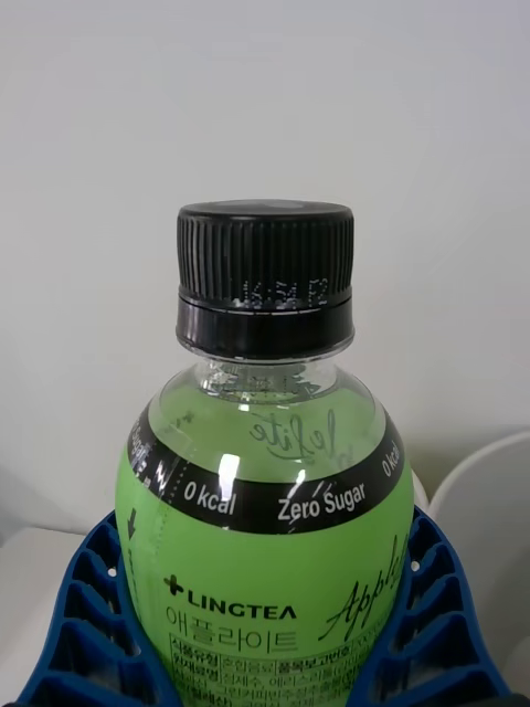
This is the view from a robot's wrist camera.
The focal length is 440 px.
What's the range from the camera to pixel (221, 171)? 12.6 in
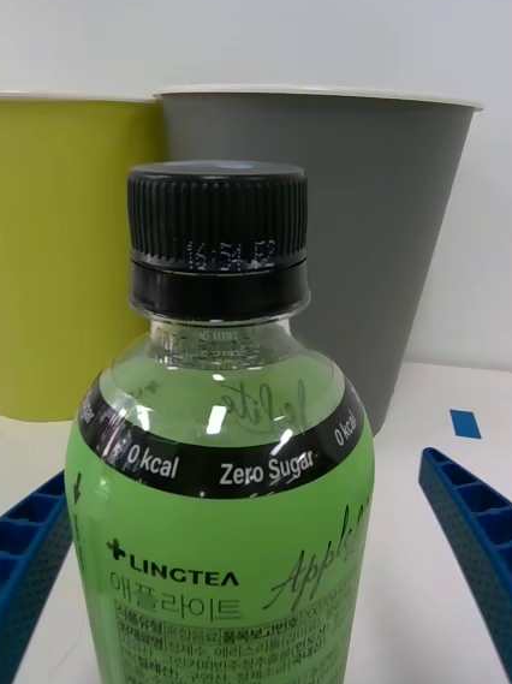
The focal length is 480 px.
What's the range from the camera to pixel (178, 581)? 2.9 in
